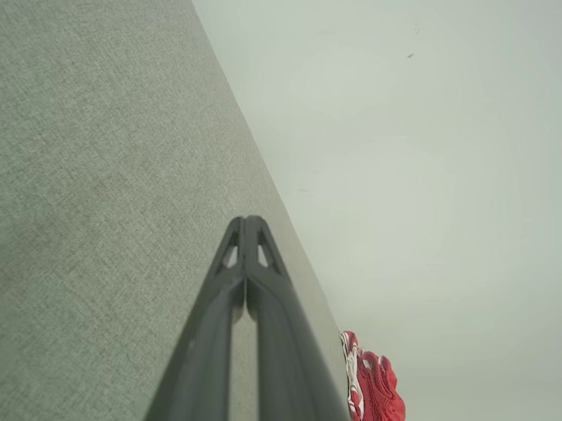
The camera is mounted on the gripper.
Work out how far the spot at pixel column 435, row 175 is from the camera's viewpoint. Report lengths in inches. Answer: 26.2
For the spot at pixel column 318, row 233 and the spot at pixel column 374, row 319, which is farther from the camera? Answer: spot at pixel column 374, row 319
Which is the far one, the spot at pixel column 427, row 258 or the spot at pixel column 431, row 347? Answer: spot at pixel column 431, row 347
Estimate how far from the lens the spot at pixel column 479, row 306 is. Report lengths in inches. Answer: 32.6
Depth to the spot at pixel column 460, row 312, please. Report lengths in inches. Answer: 33.2
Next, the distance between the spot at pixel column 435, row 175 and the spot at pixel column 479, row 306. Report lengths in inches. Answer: 15.5
